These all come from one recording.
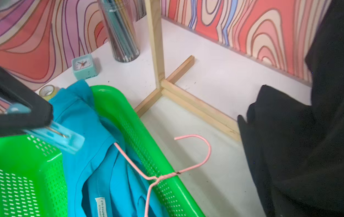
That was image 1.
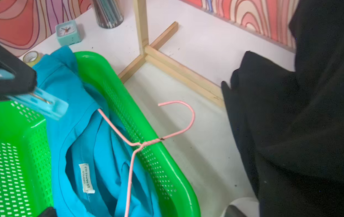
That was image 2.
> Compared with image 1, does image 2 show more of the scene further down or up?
down
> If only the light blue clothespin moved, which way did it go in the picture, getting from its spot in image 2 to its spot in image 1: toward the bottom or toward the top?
toward the bottom
